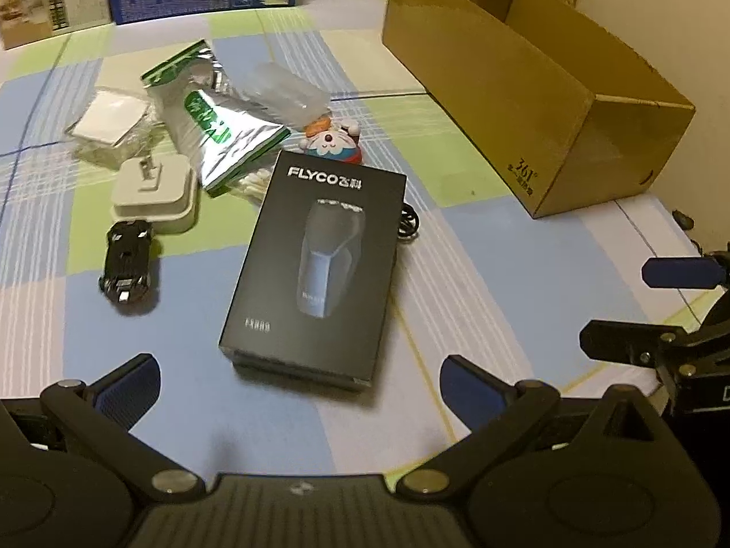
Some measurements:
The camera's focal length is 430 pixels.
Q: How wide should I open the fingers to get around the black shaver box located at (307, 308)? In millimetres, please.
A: 78
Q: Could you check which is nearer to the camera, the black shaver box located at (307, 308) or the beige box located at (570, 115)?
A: black shaver box
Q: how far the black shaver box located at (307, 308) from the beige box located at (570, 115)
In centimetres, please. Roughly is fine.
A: 24
